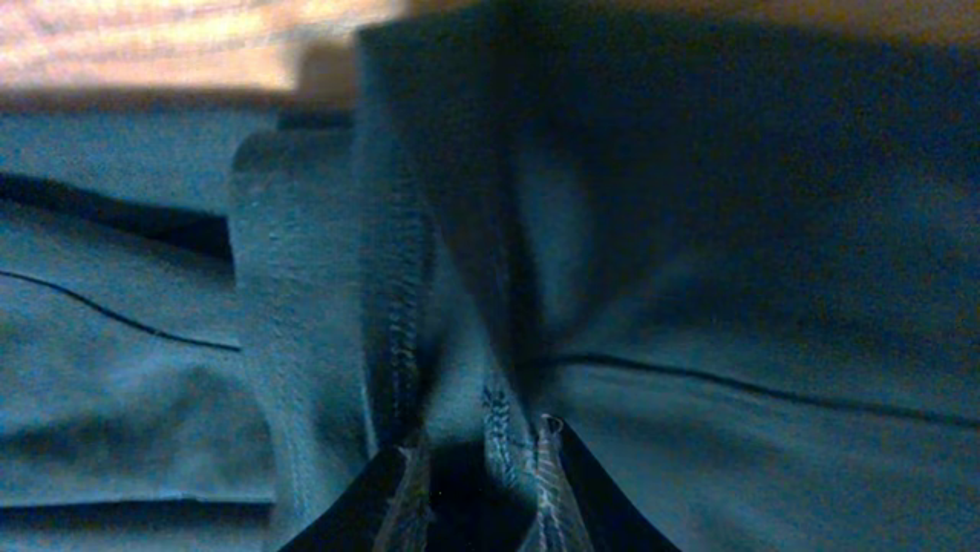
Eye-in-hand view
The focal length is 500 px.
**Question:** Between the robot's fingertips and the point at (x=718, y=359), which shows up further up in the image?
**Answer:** the point at (x=718, y=359)

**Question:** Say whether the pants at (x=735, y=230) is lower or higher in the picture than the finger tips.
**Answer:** higher

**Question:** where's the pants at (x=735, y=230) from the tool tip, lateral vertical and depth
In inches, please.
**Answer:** right: 1.9, up: 1.5, forward: 0.7

